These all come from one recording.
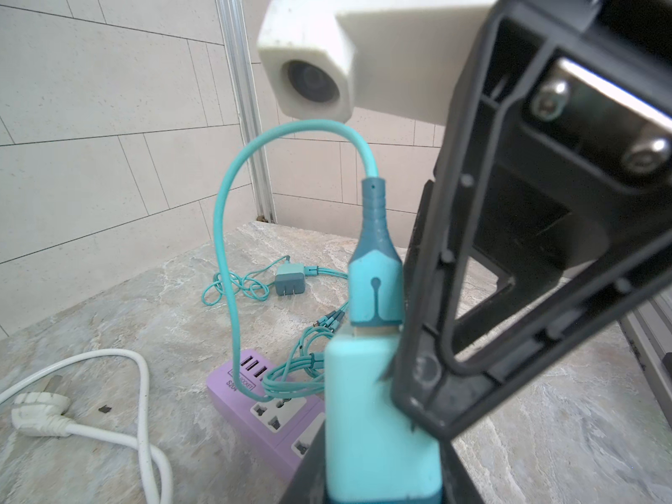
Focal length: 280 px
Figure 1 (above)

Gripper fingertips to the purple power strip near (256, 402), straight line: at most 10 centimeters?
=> Nope.
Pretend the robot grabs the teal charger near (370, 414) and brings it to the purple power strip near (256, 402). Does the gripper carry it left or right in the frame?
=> Left.
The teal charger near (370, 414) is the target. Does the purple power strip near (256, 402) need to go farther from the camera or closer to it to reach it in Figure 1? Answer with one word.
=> Closer.
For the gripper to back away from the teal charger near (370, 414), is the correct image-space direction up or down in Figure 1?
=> Down.
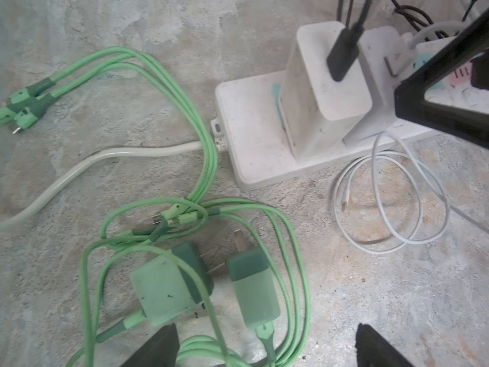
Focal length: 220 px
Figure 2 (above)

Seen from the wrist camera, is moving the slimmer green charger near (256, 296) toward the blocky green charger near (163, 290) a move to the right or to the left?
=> Left.
